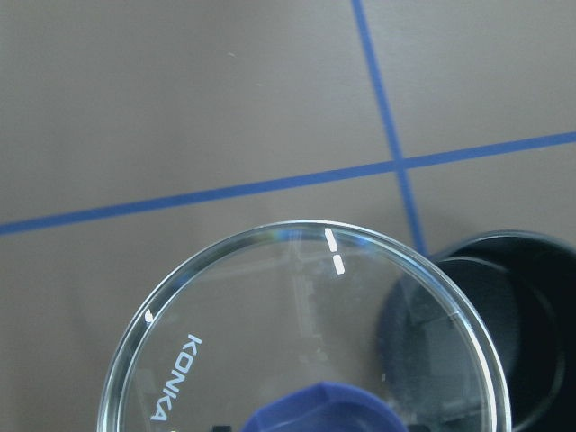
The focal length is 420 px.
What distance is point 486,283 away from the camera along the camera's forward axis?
1.183 feet

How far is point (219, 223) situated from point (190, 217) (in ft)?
0.086

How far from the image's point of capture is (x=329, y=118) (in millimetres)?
390

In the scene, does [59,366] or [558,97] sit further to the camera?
[558,97]

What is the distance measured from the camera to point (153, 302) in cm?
20.8

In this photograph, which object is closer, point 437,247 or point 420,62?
point 437,247

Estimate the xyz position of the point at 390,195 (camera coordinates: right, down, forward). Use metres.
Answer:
(0.093, -0.020, 0.379)

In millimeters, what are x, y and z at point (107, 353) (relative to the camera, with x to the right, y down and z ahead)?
(-153, 115, 354)

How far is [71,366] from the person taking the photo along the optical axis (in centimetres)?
35.2

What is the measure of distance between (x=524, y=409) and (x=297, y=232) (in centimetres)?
27.9

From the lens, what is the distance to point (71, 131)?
38.3 cm

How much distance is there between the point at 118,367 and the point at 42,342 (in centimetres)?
20.0

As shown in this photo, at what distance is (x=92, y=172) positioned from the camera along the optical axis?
0.378m

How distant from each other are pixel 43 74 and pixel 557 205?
49.1 cm

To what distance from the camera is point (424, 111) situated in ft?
1.287

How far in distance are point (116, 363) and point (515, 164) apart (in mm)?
366

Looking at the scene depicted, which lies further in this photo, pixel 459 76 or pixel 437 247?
pixel 459 76

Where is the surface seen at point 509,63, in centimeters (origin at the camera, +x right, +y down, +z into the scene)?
(21.4, -14.9, 40.1)

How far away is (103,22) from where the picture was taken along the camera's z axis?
40.0 centimetres

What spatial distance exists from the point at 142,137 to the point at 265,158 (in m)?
0.114

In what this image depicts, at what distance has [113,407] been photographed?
0.201 meters
